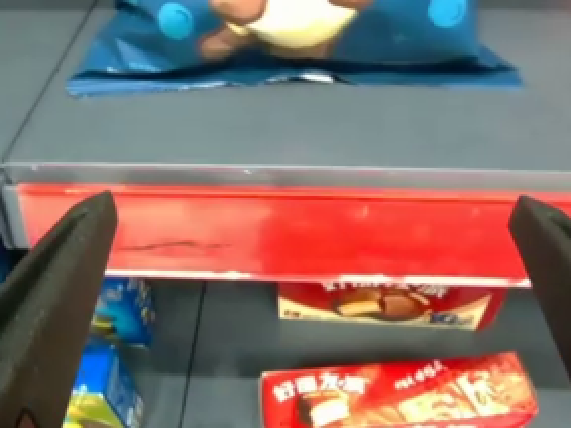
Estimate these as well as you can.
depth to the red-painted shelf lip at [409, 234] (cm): 19.6
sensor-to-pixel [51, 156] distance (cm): 20.5
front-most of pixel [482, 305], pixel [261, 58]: pixel [261, 58]
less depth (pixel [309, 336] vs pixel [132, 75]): pixel [132, 75]
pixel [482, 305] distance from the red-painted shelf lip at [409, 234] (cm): 39.2
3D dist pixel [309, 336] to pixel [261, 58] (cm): 39.5
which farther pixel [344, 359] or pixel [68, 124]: pixel [344, 359]
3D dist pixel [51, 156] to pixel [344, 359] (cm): 41.4
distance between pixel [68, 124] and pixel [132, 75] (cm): 3.6
